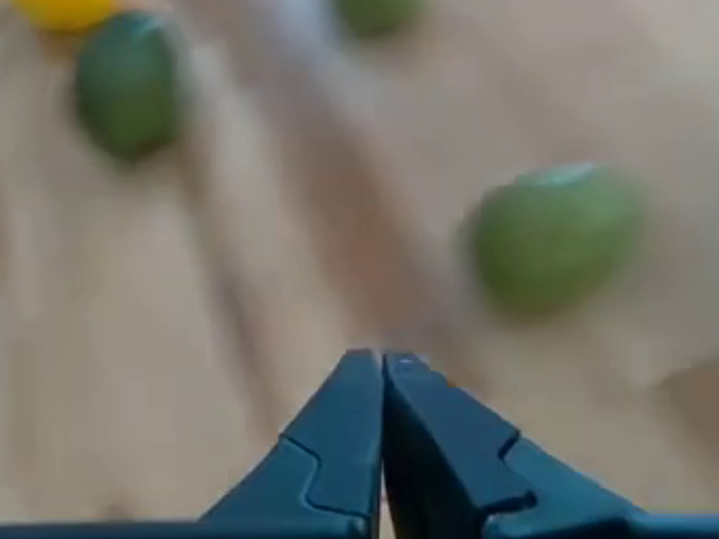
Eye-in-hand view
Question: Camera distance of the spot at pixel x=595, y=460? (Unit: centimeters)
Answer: 23.0

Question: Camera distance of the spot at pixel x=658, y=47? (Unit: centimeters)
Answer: 29.2

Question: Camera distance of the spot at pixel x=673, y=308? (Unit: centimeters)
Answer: 24.5

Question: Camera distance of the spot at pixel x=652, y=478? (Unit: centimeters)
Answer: 22.4

